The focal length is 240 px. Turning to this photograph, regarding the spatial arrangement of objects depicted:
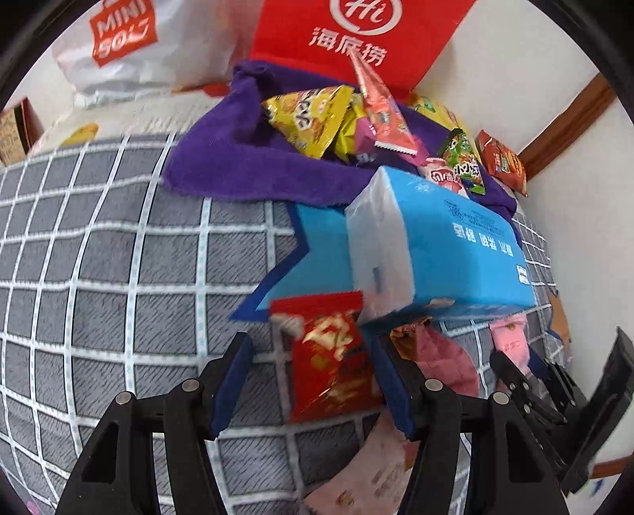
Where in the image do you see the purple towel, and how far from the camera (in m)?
(245, 166), 0.133 m

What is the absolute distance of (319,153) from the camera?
0.17m

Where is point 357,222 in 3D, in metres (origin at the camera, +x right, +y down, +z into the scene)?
(0.030, -0.035, 0.158)

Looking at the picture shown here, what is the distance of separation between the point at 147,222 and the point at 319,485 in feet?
0.60

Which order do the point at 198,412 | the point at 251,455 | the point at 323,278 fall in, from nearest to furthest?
the point at 198,412, the point at 251,455, the point at 323,278

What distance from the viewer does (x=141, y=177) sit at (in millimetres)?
132

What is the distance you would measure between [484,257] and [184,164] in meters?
0.20

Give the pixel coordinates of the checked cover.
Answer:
[99,277]

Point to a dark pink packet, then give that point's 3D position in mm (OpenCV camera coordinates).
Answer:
[439, 356], at (62, 40, 102)

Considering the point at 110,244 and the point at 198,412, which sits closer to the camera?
the point at 198,412

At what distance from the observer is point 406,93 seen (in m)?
0.25

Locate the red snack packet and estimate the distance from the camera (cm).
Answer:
[331,356], 10.9 cm

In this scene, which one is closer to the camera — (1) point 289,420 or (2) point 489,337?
(1) point 289,420

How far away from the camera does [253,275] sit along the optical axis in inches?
5.37

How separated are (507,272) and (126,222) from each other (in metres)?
0.26

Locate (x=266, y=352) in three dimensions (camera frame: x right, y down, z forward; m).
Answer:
(-0.024, 0.040, 0.121)

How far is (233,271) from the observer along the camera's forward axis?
13.4cm

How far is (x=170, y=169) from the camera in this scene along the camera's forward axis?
135 millimetres

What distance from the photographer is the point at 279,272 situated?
14.2 cm

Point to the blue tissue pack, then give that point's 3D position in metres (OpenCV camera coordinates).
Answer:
[436,254], at (0.062, -0.010, 0.111)

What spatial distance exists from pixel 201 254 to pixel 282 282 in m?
0.05

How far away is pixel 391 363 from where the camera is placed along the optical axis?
3.48 inches
